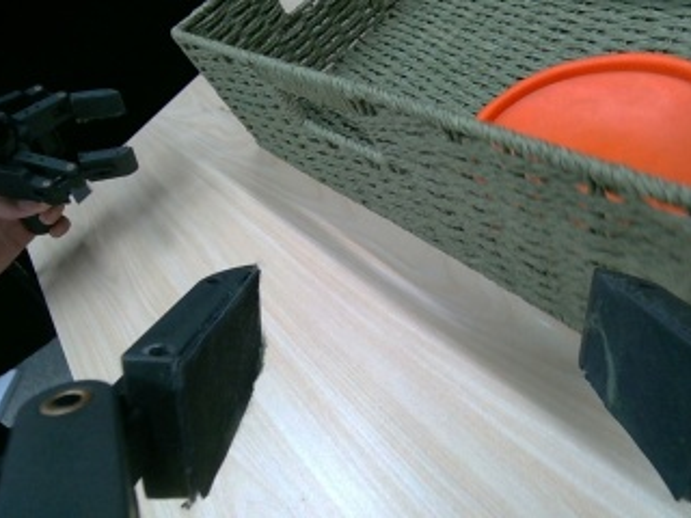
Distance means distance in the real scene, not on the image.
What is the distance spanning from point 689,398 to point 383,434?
0.193 m

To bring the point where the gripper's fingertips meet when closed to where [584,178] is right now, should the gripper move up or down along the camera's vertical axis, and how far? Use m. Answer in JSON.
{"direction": "up", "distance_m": 0.030}

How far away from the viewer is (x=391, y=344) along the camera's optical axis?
10.58 inches

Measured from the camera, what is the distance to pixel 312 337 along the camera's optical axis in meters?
0.299

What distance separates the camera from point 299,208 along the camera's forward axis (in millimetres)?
374

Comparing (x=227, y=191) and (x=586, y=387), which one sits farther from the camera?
(x=227, y=191)

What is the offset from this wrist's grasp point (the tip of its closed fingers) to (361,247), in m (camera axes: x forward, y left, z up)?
(0.209, 0.005, 0.015)

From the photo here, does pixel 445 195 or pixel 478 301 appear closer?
pixel 445 195

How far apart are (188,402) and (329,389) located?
0.211 m

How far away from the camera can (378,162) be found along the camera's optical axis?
24.9cm

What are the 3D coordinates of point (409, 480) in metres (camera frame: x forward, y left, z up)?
(0.224, -0.031, -0.107)

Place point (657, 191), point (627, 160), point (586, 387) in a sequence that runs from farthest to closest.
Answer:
point (627, 160)
point (586, 387)
point (657, 191)

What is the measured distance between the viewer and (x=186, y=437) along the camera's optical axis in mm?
69

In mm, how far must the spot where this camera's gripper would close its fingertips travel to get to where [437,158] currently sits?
98

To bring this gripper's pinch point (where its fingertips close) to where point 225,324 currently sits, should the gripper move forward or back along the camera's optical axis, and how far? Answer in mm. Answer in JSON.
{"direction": "back", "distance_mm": 30}

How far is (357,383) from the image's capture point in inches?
10.46

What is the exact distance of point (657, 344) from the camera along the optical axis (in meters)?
0.073

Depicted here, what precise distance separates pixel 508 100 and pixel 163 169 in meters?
0.376

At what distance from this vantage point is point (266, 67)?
26.4 cm

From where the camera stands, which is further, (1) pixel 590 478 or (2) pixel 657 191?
(1) pixel 590 478

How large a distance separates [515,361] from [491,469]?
0.052 m

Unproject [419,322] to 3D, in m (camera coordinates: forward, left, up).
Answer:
(0.267, -0.043, -0.037)

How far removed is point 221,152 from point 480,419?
0.370 metres

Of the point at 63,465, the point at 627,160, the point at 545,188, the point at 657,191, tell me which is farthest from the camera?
the point at 627,160

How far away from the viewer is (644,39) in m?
0.296

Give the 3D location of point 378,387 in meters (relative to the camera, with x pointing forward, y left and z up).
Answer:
(0.258, -0.019, -0.071)

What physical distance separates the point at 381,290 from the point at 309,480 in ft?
0.375
